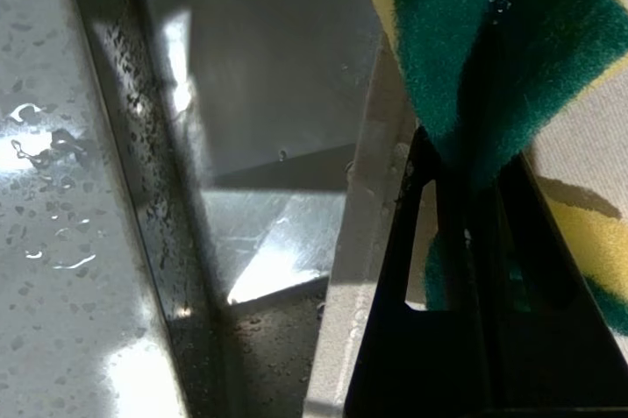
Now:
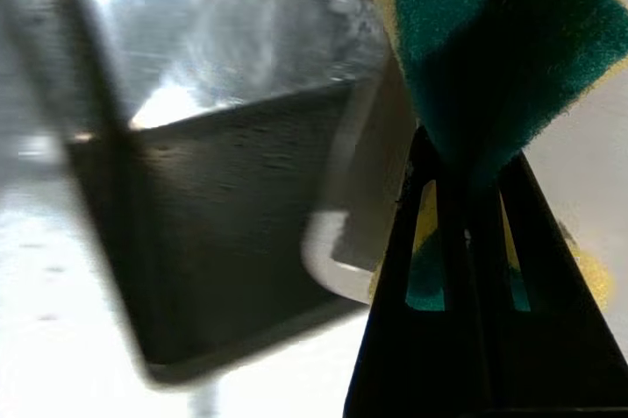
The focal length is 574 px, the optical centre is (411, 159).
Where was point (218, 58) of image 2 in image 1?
[297, 237]
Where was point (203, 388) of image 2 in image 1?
out of view
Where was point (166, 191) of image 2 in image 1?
[249, 367]
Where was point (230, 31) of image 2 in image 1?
[307, 213]
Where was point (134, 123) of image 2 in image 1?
[224, 300]
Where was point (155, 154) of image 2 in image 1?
[241, 328]
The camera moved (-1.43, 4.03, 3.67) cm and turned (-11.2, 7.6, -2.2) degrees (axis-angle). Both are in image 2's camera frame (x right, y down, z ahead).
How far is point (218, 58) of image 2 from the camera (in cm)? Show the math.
Same point in image 1: (297, 237)
Lens distortion: small
Corrected for the turn = (297, 237) rotated by (11.2, -7.6, 2.2) degrees = (215, 119)
Shift in y = 119 − 58 = 61 px
Pixels from centre = 119 − 159 = -40 px
Depth = (focal length × move down − pixels from centre × move ahead) ÷ shift = (574 × 4.03 − (-40) × 3.67) ÷ 61 = (2313.22 − (-146.8)) ÷ 61 = 2460.02 ÷ 61 = 40.3 cm
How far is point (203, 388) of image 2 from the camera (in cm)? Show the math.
Same point in image 1: out of view, so can't triangulate
Estimated depth ≈ 23.7 cm
